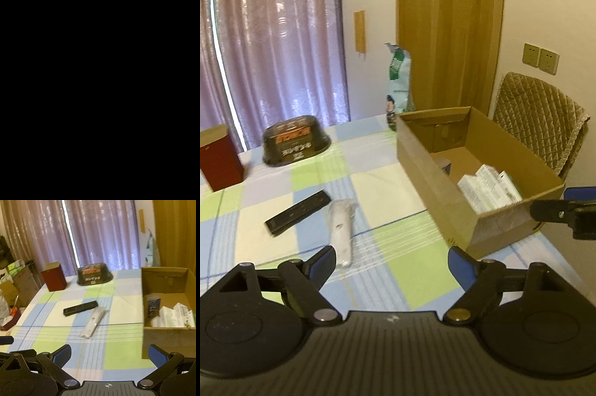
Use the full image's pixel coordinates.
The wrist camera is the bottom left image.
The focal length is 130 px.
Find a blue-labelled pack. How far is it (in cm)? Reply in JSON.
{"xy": [152, 305], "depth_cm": 40.8}
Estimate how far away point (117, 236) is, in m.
1.344
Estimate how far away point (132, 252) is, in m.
1.457
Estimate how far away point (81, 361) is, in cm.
36.9
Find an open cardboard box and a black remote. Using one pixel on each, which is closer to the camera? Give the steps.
Open cardboard box: pixel (164, 340), depth ≈ 27.2 cm
Black remote: pixel (80, 308), depth ≈ 54.1 cm
Compare the depths: 27.2 < 54.1
Answer: open cardboard box
